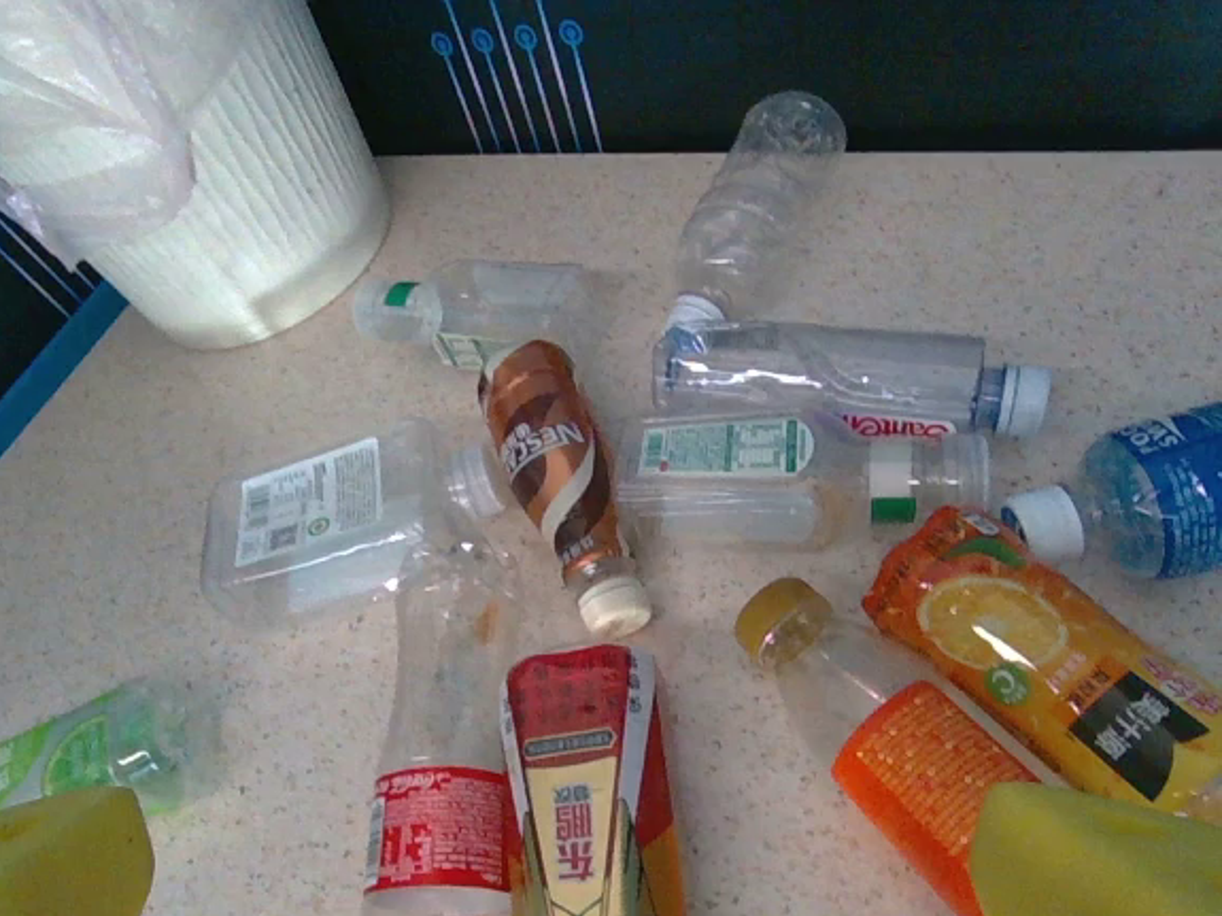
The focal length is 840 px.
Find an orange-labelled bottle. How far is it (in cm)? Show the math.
Position in the image: (912, 759)
Opposite edges: (848, 794), (949, 700)
Size in the image = sqrt((949 - 848)^2 + (794 - 700)^2) = 138 px
True size ≈ 4.9 cm
Distance from the camera = focal length * true size / size in the image = 840 * 4.9 / 138 = 29.8 cm
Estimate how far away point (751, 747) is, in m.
0.359
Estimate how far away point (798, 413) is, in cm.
37.9
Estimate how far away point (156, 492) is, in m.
0.569
